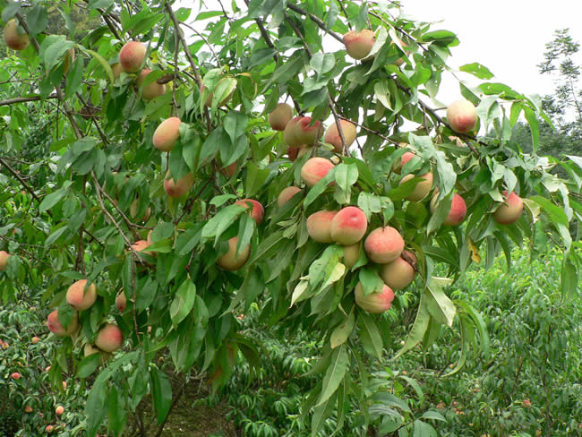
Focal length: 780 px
sensor-to-peach at (x=383, y=244) distance (m) = 1.4
the surface at (x=231, y=149) depth (m) = 1.6
the surface at (x=394, y=125) depth from viewpoint (m) = 1.8
the surface at (x=138, y=22)/the surface at (x=295, y=235) closer to camera = surface at (x=295, y=235)
3D distance between the peach at (x=383, y=244) and the surface at (x=394, y=125) (m) = 0.5
3D dist the surface at (x=295, y=235) to the surface at (x=138, y=22) (m) = 0.7
